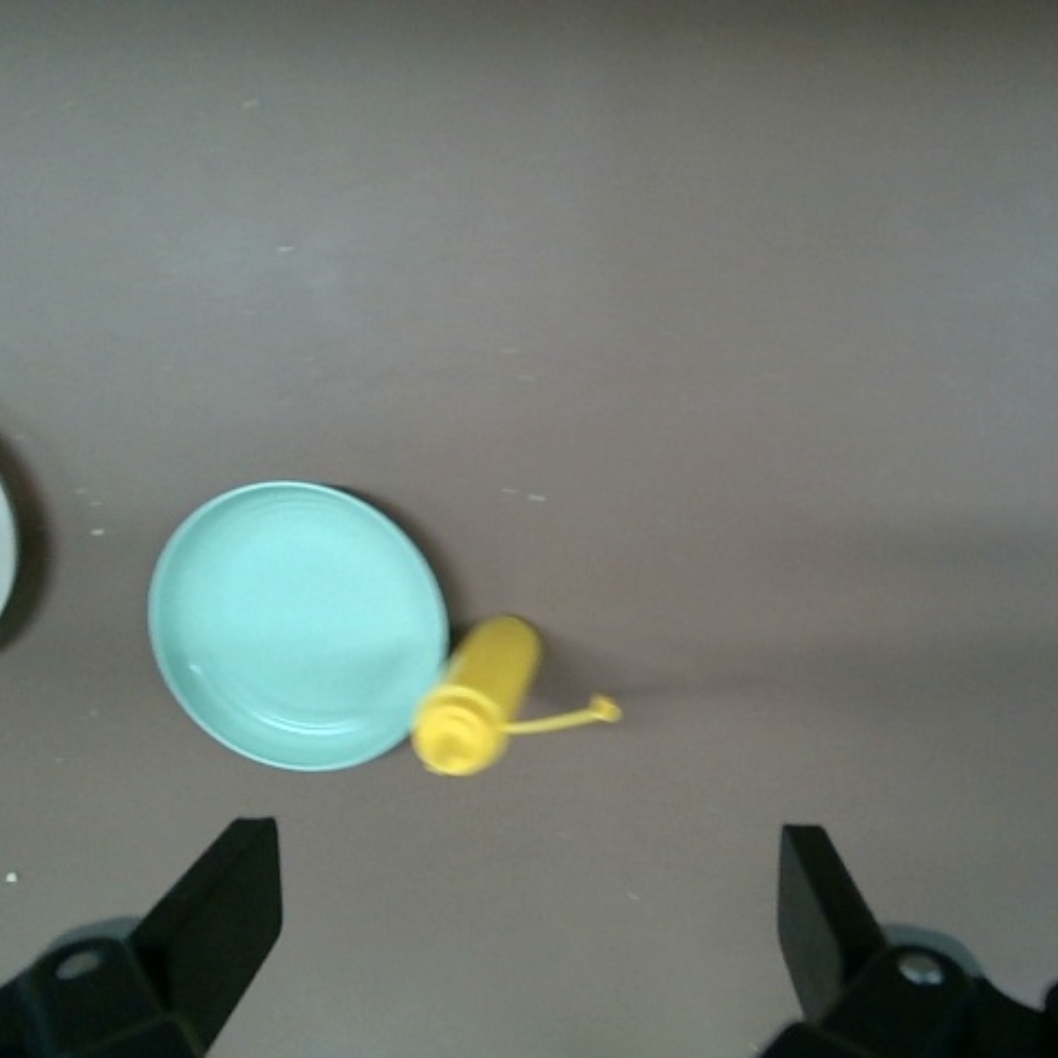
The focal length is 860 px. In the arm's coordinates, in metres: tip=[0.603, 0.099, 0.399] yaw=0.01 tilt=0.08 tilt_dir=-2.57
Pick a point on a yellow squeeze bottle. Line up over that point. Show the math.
Yellow squeeze bottle: at (463, 726)
Spot straight below the gripper: (615, 527)
Error right in the picture: about -0.071 m
Error up in the picture: about -0.078 m
Picture right, in the arm's axes = (cos(yaw), sin(yaw)) = (cos(0.01), sin(0.01)) = (1.000, 0.010)
Picture up, in the arm's axes = (-sin(yaw), cos(yaw)) = (-0.010, 1.000)
Move = error right * picture right + error up * picture up = -0.071 * (1.000, 0.010) + (-0.078) * (-0.010, 1.000) = (-0.070, -0.079) m
New position = tip + move = (0.603, 0.099) + (-0.070, -0.079) = (0.533, 0.020) m
Length of the move = sqrt((-0.070)^2 + (-0.079)^2) = 0.106 m
Lined up before moving (within 0.02 m)? 0.106 >= 0.02, so no
